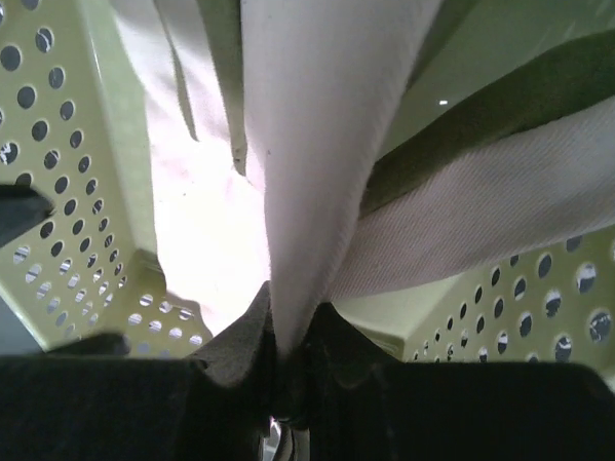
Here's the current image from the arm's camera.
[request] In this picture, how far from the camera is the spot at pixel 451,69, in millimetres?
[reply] 136 millimetres.
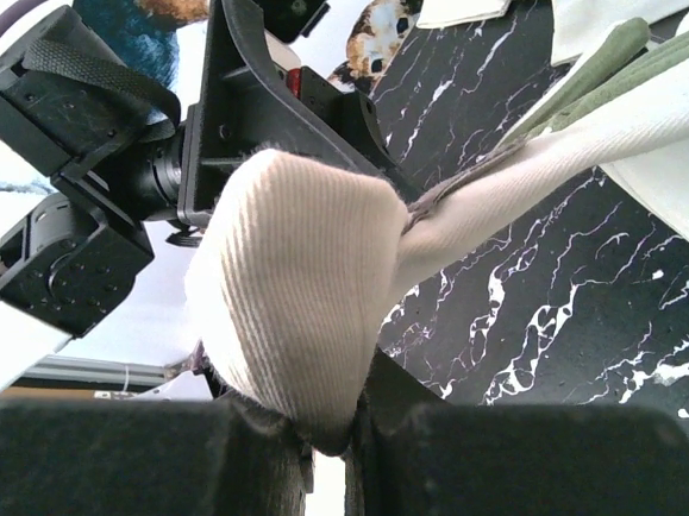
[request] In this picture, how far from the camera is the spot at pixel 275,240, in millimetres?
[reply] 75 millimetres.
